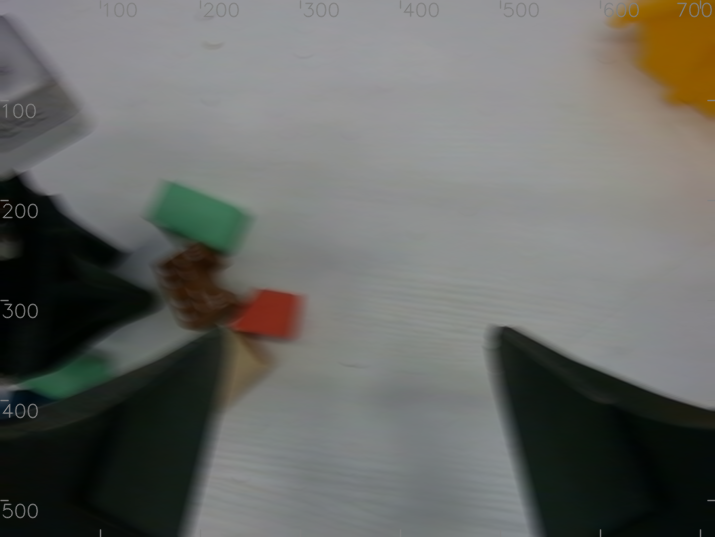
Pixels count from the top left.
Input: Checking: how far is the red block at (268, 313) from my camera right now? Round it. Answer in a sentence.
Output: Seen from the camera, the red block at (268, 313) lies at a depth of 25cm.
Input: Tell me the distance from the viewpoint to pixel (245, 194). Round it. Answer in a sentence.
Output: The distance between the lens and pixel (245, 194) is 28cm.
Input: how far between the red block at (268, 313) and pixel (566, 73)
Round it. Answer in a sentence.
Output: The estimated distance from pixel (566, 73) to the red block at (268, 313) is 23cm.
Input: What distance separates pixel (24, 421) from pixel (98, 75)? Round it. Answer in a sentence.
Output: Measured point to point, pixel (24, 421) and pixel (98, 75) are 32cm apart.
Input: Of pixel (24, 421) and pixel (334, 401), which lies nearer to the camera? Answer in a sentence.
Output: Of pixel (24, 421) and pixel (334, 401), nearest the camera position is pixel (24, 421).
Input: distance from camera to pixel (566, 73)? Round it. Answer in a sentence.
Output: Pixel (566, 73) appears at a camera distance of 27cm.
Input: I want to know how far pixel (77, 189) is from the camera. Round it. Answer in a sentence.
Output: The camera depth at pixel (77, 189) is 29cm.
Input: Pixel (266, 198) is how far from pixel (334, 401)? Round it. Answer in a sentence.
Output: The 3D distance between pixel (334, 401) and pixel (266, 198) comes to 13cm.
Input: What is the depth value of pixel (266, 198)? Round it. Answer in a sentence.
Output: The camera is separated from pixel (266, 198) by 28cm.
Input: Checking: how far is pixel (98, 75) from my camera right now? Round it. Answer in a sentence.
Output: The depth of pixel (98, 75) is 31cm.
